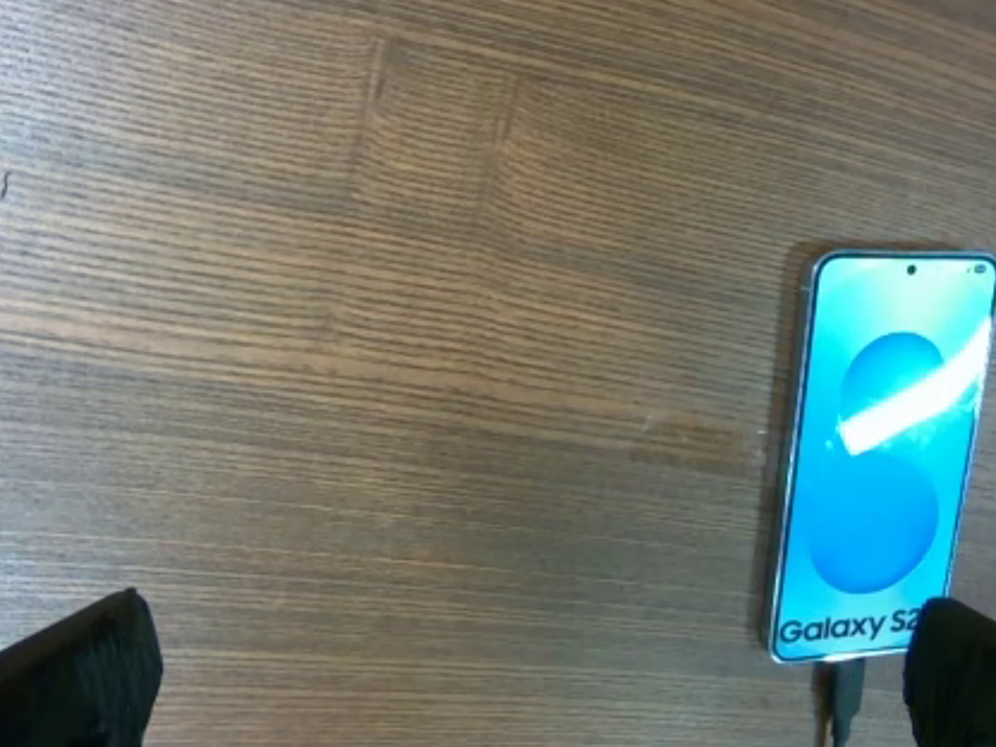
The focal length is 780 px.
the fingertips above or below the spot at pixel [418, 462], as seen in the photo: Below
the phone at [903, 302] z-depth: 25.1 centimetres
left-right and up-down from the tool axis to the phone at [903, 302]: Right: 11.7 centimetres / down: 2.1 centimetres
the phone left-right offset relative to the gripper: Right: 11.7 centimetres
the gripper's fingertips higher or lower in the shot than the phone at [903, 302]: Lower
